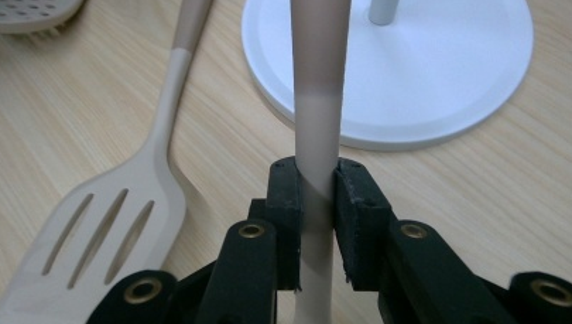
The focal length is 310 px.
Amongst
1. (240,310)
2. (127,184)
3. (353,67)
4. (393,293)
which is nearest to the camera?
(240,310)

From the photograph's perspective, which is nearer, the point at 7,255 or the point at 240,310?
the point at 240,310

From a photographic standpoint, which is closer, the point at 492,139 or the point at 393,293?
the point at 393,293

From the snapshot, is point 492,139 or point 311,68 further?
point 492,139

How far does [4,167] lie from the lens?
0.217 m

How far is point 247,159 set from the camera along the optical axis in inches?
8.07

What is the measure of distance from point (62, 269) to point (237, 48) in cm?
18.2

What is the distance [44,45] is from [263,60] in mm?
189

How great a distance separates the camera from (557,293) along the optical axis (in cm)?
5.5

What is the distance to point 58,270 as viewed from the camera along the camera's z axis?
0.500ft

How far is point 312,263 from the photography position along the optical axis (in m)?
0.096

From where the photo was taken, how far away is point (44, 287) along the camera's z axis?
14.7 centimetres

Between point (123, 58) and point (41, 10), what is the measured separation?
0.270ft

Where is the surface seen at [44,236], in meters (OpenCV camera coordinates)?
(-0.130, 0.040, 0.165)

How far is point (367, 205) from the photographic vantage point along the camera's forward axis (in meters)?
0.072

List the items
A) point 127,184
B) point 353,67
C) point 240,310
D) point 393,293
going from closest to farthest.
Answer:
1. point 240,310
2. point 393,293
3. point 127,184
4. point 353,67

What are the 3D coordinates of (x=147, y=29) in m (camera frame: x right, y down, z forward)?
(-0.114, -0.110, 0.254)

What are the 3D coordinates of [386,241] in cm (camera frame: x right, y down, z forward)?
(2.4, 1.9, 7.2)

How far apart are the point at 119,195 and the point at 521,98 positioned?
10.52 inches

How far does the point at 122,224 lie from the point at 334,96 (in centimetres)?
14.6

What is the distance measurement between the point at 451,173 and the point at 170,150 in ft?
0.608

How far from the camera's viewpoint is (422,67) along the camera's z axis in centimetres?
20.9

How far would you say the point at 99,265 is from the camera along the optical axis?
154 millimetres
